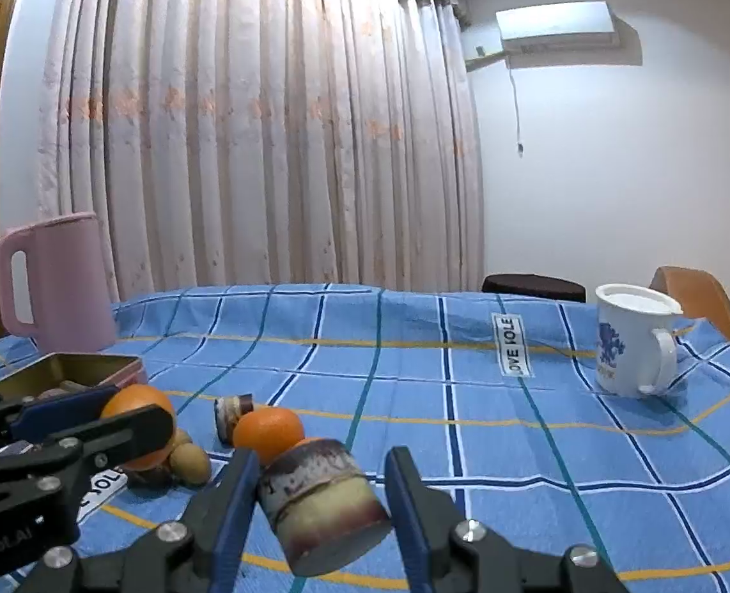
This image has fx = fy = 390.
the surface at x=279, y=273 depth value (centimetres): 151.3
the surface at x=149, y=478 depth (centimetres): 19.2
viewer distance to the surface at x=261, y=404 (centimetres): 32.3
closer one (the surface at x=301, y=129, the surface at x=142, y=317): surface at x=142, y=317
